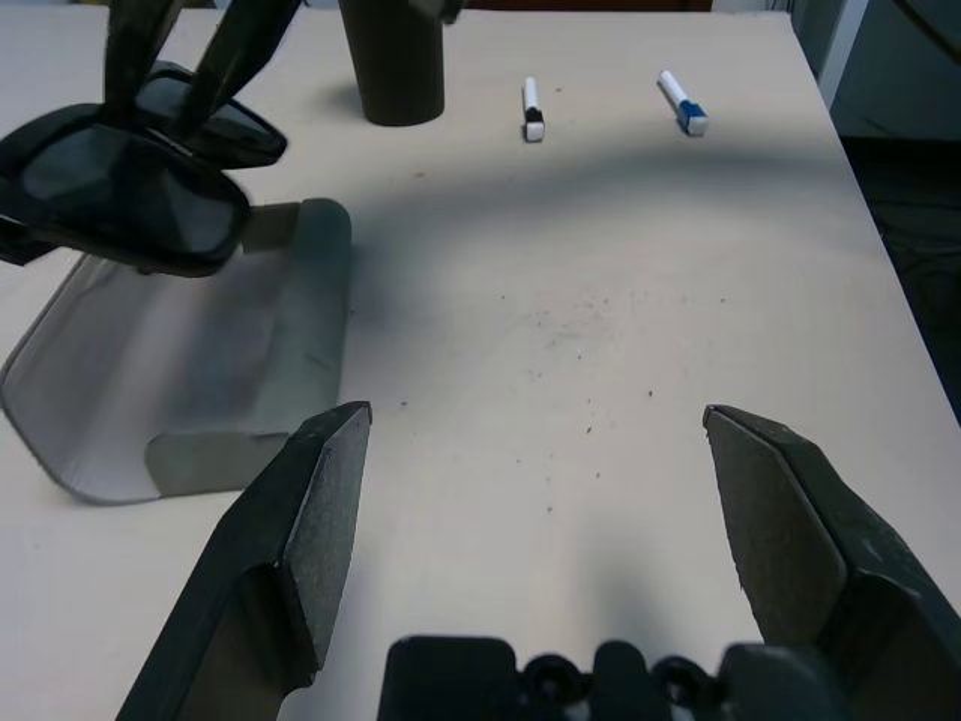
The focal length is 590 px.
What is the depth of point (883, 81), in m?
1.631
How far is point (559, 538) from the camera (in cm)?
17.1
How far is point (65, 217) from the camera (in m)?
0.143
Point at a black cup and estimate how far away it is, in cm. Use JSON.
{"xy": [395, 44], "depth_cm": 37.3}
